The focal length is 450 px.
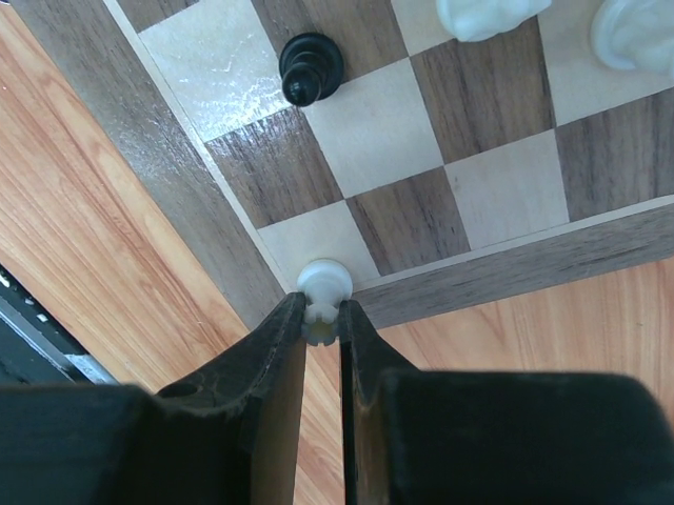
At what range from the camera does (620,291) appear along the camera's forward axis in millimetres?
177

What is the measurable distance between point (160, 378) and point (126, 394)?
0.704 feet

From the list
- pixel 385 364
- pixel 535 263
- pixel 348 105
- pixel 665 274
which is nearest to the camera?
pixel 385 364

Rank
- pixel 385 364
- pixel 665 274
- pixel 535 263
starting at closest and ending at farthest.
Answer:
pixel 385 364, pixel 535 263, pixel 665 274

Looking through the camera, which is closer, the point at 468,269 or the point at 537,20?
the point at 537,20

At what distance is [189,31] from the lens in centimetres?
10.9

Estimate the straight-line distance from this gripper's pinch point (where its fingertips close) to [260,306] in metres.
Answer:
0.025

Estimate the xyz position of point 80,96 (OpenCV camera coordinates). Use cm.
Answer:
(-6.9, -4.2, 12.1)

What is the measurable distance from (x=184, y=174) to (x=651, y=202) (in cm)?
13.4

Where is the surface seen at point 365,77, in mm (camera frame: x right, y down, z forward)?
(7, -44, 112)

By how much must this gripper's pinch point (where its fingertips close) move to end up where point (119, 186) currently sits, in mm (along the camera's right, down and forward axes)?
(-74, -41, 15)

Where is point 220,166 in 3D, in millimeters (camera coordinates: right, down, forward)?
(-33, -25, 130)

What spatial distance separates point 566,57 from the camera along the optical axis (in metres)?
0.106

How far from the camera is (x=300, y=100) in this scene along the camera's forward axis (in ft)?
0.314

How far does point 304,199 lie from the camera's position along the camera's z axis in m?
0.134

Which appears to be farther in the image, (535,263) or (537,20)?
(535,263)

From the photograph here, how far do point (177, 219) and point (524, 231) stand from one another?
10.7 centimetres

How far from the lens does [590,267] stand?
0.461 feet

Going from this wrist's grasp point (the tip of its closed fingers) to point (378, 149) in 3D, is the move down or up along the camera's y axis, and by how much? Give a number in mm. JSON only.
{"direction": "up", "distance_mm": 45}

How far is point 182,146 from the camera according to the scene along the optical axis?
12.7cm

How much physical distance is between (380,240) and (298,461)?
0.589 ft

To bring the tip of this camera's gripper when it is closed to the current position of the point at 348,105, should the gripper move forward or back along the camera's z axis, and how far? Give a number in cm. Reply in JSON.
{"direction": "back", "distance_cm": 3.3}

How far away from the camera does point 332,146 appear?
124 mm

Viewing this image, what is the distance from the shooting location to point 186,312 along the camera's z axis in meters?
0.200

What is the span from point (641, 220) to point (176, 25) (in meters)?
0.137

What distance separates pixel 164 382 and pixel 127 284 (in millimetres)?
64

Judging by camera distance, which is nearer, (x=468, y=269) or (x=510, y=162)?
(x=510, y=162)
